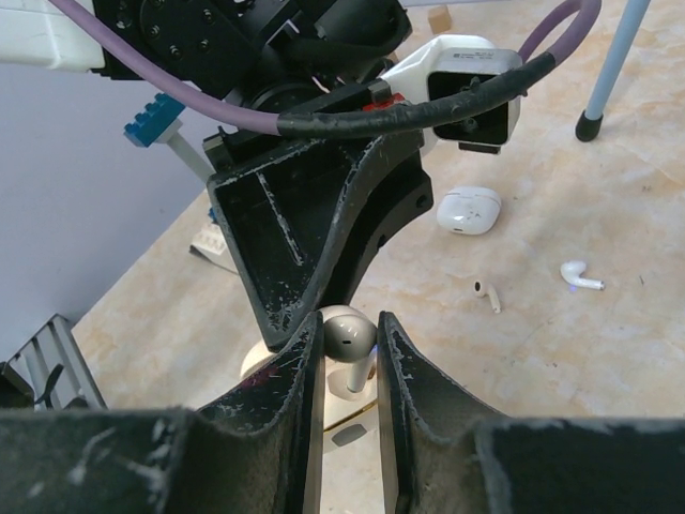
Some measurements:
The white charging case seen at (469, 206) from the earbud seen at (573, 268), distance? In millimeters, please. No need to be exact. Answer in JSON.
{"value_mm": 102}
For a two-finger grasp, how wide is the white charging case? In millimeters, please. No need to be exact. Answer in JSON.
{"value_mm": 52}
